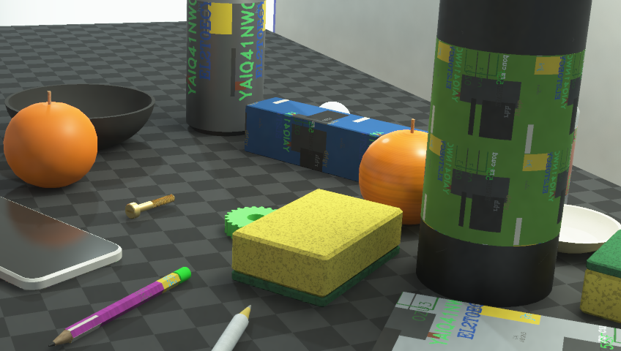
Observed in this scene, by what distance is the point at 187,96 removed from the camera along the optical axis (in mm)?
905

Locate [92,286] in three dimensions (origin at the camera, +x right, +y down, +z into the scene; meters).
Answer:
(-0.133, 0.068, 0.576)

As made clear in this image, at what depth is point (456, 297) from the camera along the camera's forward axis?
579mm

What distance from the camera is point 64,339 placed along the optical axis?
0.501 m

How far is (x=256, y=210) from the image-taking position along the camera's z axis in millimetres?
683

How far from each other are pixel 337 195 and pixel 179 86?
47.9 cm

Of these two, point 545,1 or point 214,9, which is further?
point 214,9

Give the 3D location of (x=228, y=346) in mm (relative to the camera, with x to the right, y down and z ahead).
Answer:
(-43, 90, 497)

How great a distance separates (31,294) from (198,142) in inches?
13.32

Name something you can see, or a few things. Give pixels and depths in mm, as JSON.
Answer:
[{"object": "pencil", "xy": [121, 307], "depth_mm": 537}, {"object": "bolt", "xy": [137, 209], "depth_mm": 682}]

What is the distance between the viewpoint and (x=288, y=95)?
107.2 centimetres

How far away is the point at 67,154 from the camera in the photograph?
71.1 centimetres

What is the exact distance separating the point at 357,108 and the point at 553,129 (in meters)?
0.493

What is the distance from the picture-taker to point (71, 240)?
24.47 inches

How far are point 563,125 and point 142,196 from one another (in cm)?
33.5

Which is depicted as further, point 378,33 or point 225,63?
point 378,33

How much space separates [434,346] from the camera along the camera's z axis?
0.501 meters

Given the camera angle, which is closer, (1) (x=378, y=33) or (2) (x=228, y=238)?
(2) (x=228, y=238)
